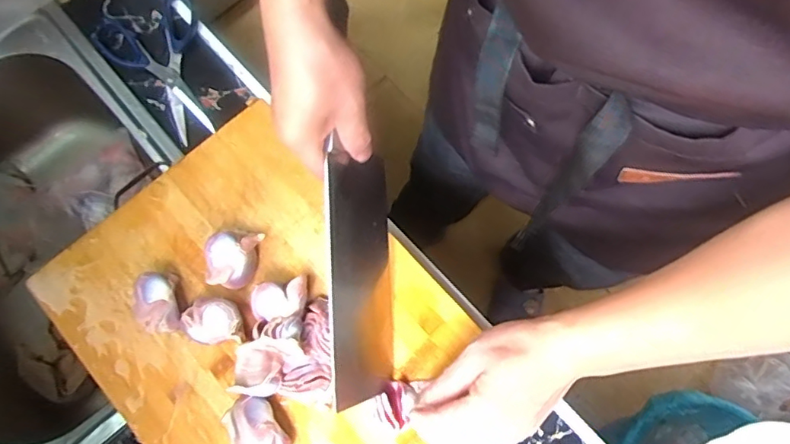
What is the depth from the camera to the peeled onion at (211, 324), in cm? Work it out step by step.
Edges: (180, 321), (242, 321)
Physical size across the line of sight ≈ 5.4 cm
Size in pixels = 242 - 180 = 62 px
Focal length ≈ 550 px
Depth = focal length × physical size / size in pixels = 550 × 5.4 / 62 = 47.9 cm
